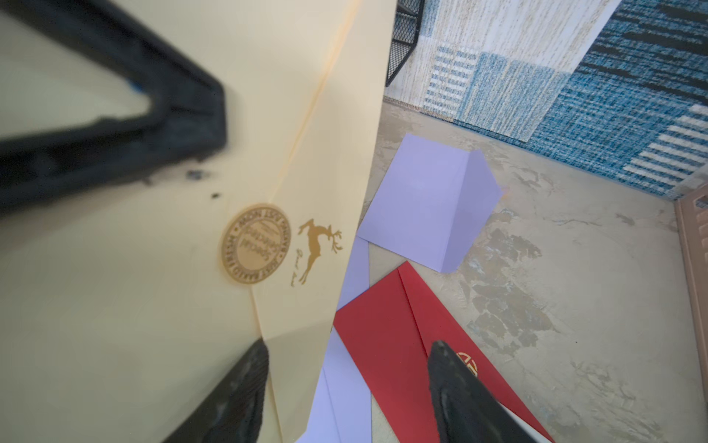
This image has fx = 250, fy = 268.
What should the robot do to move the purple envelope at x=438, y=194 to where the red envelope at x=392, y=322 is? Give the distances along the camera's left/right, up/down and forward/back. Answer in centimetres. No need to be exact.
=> left: 9, down: 14, back: 10
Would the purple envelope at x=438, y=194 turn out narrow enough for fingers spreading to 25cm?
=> yes
